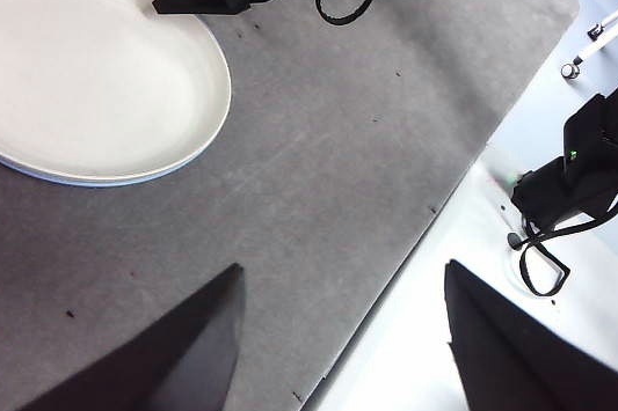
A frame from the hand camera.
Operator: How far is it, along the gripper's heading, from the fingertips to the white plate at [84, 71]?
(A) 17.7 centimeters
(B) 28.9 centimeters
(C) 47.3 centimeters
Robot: B
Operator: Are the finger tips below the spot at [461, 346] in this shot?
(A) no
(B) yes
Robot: A
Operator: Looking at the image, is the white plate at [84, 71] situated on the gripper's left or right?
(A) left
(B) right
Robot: A
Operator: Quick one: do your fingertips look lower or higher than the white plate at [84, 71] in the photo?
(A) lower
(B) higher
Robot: A
